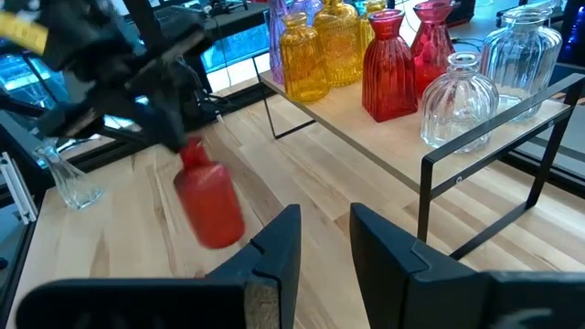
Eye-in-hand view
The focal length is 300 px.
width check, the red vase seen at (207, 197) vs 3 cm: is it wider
yes
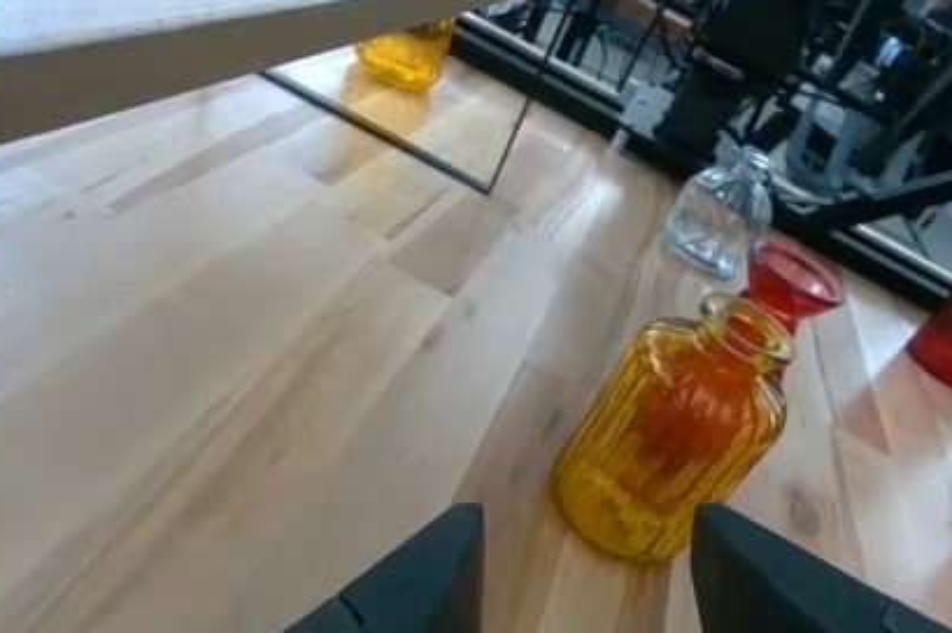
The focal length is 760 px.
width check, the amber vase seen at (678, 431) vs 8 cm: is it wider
no
